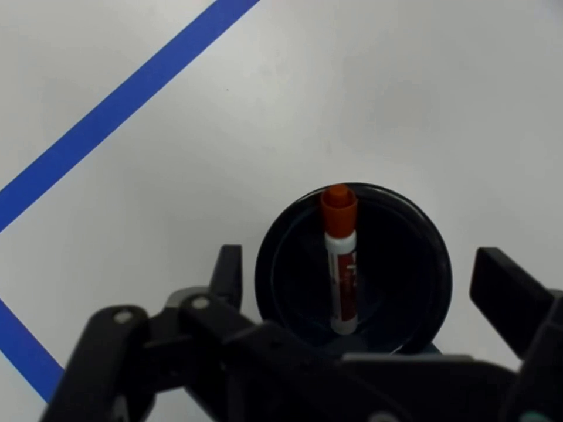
Question: Estimate the camera's range to the dark red label near (347, 286). In millimeters, please. Leave out the unit.
Answer: 246

Question: Estimate how far from the lens point (365, 329) is. In millimeters, please. Leave out the unit.
Answer: 277

Question: Depth reading at point (544, 165), in millimeters? Leave out the unit.
Answer: 324

Question: Which one is less deep in the scene, point (109, 92) or point (336, 203)?
Answer: point (336, 203)

Question: I'd like the distance from the camera to point (294, 89). In millimeters, please. Leave out the unit.
Answer: 329

Question: From the camera, how far is point (451, 213), in millimeters? Leave out the unit.
Answer: 320

